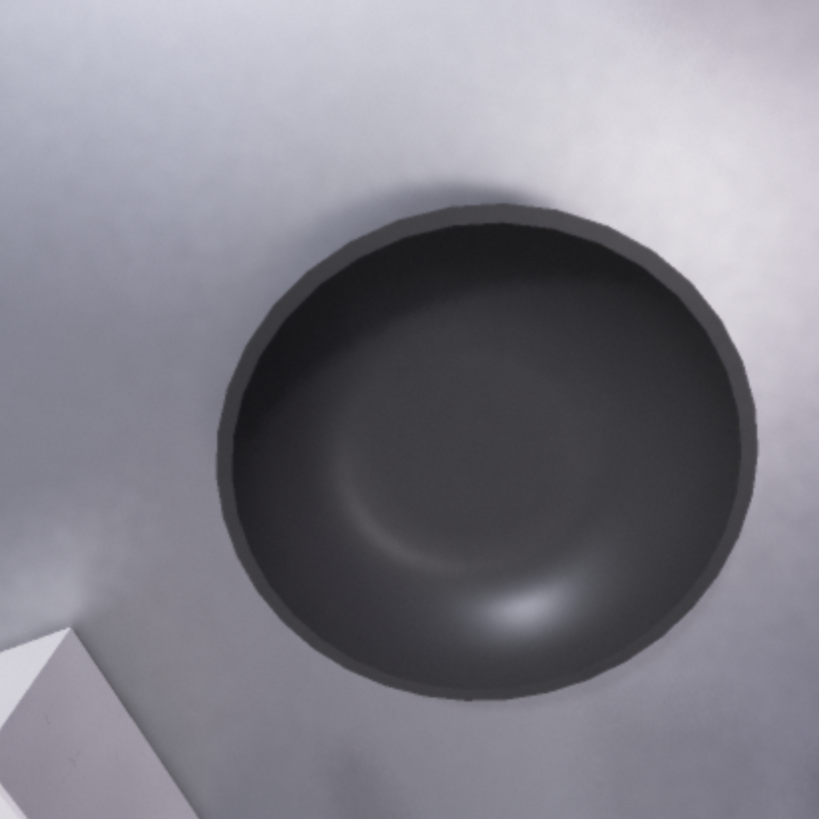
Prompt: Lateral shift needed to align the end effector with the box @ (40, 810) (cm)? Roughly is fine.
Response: 8 cm left.

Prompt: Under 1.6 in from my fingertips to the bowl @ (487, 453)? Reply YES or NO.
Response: NO.

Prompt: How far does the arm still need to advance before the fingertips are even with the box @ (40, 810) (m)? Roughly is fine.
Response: 0.06 m.

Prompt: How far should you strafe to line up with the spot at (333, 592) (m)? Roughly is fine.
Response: 0.02 m left.

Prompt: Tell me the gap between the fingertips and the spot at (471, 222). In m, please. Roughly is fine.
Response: 0.09 m.

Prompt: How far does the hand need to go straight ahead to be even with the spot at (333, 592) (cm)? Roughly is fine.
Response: 9 cm.

